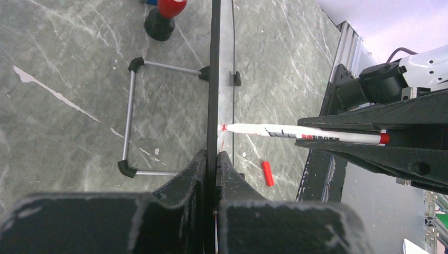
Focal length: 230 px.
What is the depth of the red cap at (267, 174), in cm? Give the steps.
Real size ≈ 4.2 cm
Opposite edges: (264, 161), (271, 186)
Size in the image = √((271 - 264)² + (186 - 161)²) = 26 px
Depth = focal length · real size / size in the image = 230 · 4.2 / 26 = 37.2 cm
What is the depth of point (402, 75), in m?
0.41
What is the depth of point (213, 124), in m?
0.13
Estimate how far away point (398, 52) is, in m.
0.69
